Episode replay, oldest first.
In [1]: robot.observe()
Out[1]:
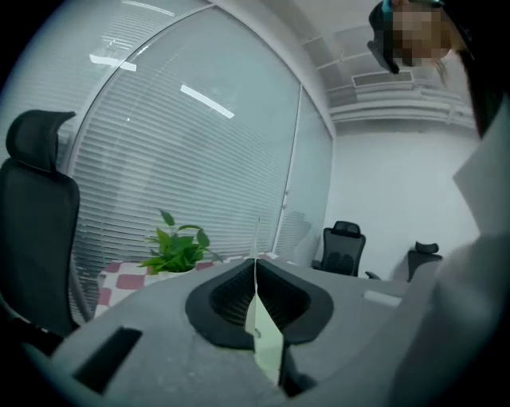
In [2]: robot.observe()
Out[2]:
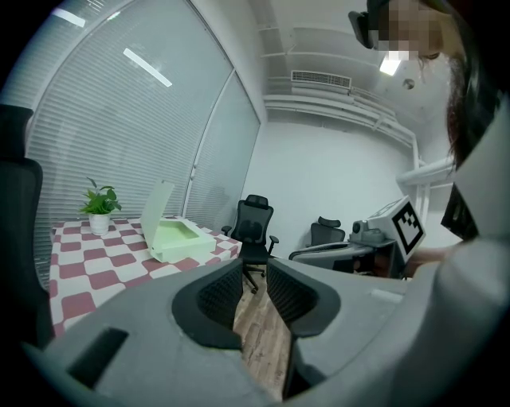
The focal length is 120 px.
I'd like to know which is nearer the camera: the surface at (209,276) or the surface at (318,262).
the surface at (209,276)
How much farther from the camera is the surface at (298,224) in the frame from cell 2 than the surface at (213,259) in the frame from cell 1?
1.416 metres
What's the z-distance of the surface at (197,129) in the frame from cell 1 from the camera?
roughly 0.424 metres
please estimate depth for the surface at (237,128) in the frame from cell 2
roughly 1.413 metres
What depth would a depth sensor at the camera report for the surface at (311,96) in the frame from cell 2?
roughly 1.526 metres
